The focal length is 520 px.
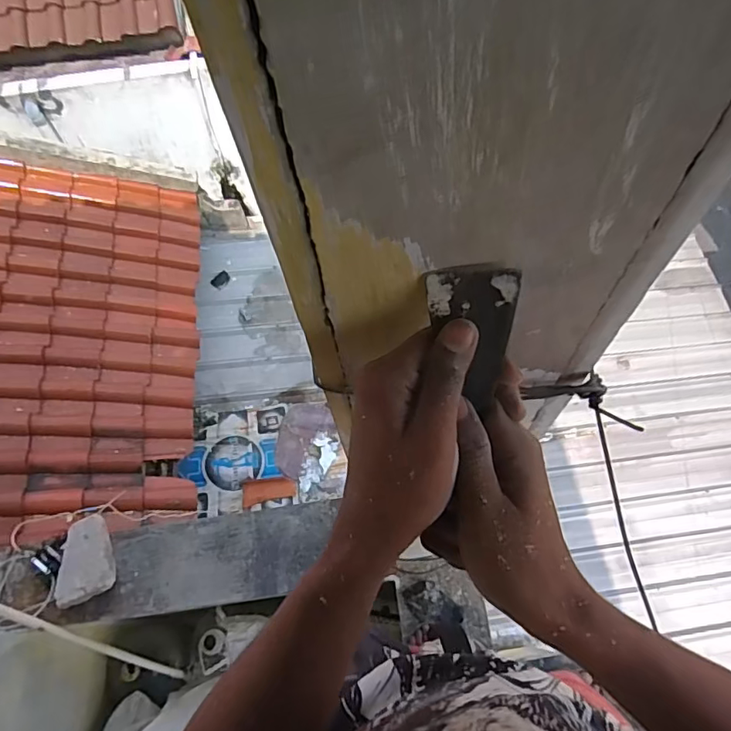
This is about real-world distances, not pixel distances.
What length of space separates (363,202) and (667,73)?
11.0 cm

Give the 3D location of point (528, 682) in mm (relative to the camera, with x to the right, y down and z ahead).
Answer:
(129, 251, 414)

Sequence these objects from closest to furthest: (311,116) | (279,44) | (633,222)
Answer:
(279,44) < (311,116) < (633,222)

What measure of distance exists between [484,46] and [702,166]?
0.373 ft

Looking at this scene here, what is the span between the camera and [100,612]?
4.610ft

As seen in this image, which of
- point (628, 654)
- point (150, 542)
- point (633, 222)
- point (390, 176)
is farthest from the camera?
point (150, 542)

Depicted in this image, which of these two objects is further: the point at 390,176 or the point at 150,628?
the point at 150,628

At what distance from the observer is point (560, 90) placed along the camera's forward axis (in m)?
0.171

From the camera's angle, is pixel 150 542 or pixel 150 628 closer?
pixel 150 542

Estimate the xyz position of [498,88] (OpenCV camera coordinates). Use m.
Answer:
(0.043, -0.089, 0.168)

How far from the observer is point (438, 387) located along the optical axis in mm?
256

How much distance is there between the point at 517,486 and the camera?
26.7 centimetres

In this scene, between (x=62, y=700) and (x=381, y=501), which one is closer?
(x=381, y=501)

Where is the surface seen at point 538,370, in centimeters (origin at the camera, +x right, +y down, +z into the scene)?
(12.4, 0.4, 37.6)

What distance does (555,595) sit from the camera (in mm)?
257

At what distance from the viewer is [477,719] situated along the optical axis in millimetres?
319

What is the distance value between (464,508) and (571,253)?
0.446ft

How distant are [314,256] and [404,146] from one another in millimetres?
67

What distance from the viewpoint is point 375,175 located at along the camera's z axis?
0.193 metres

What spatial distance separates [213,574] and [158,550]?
0.168 meters

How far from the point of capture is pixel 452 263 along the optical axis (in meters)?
0.246

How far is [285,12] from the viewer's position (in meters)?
0.139

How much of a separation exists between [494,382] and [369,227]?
0.108 metres
